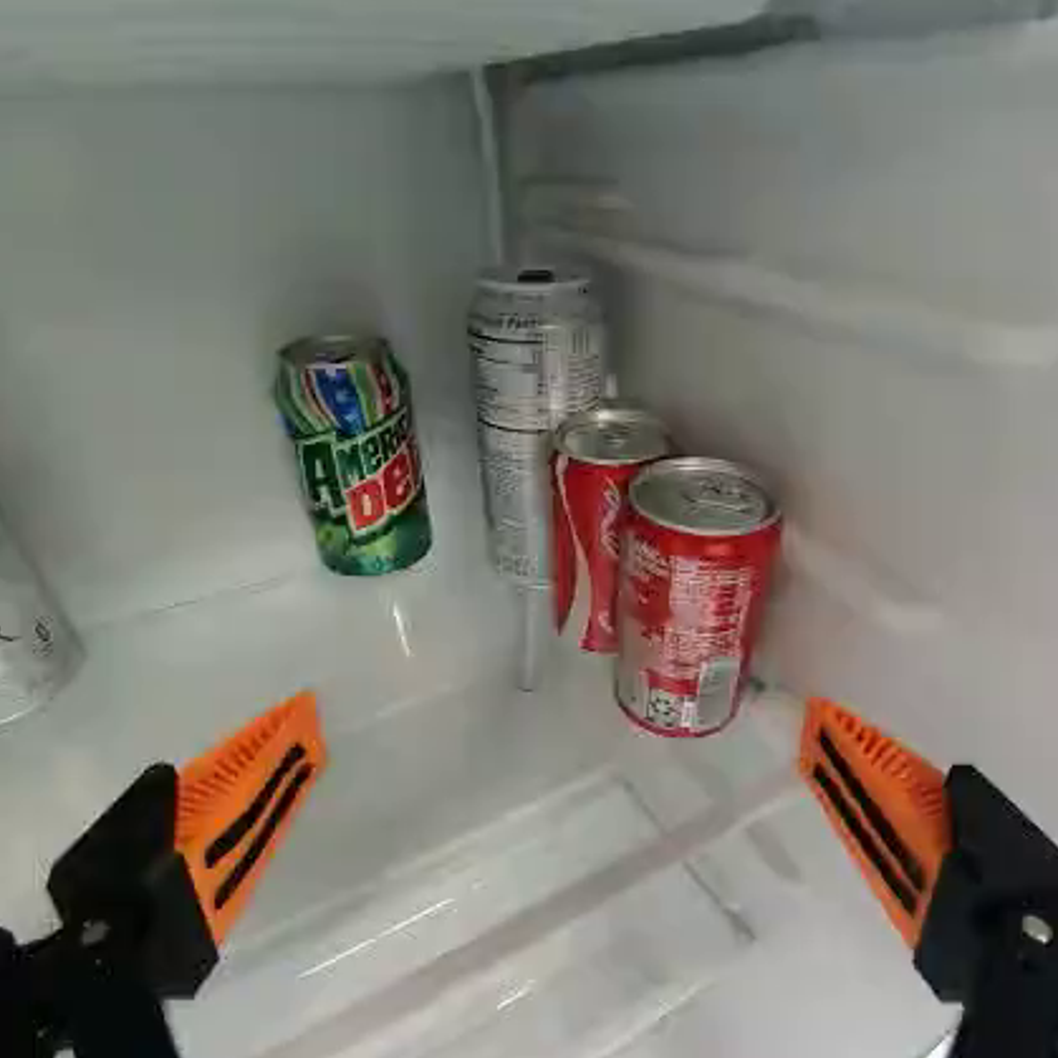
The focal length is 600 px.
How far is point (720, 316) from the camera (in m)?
0.23
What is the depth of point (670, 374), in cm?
26.2
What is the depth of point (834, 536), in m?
0.21
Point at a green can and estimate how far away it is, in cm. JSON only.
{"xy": [339, 385], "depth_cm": 27.7}
